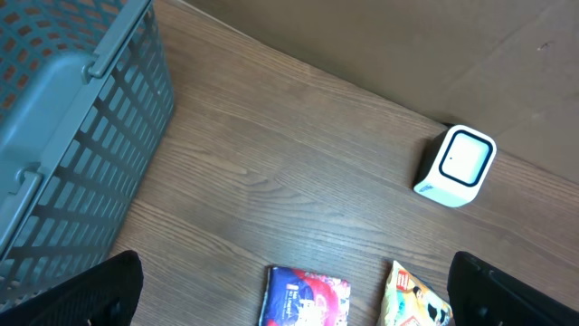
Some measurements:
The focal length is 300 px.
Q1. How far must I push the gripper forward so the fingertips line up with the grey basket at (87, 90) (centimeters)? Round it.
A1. 18cm

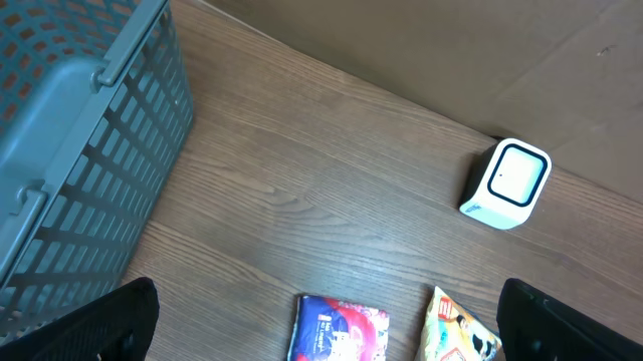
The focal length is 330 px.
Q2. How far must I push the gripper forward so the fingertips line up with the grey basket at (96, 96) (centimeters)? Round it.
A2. 19cm

